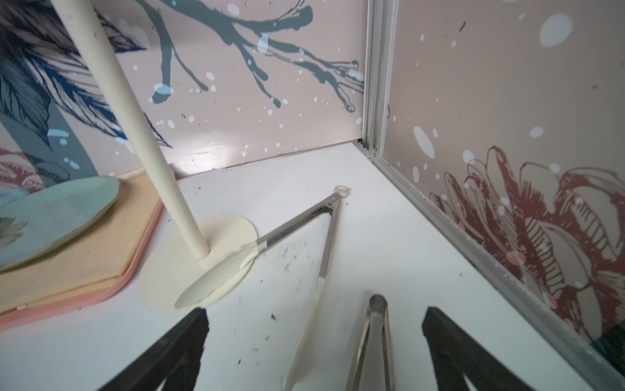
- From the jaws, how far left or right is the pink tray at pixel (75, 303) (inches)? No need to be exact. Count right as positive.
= -10
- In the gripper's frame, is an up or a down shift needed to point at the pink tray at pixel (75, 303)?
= down
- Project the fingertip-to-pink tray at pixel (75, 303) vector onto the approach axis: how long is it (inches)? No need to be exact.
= 4
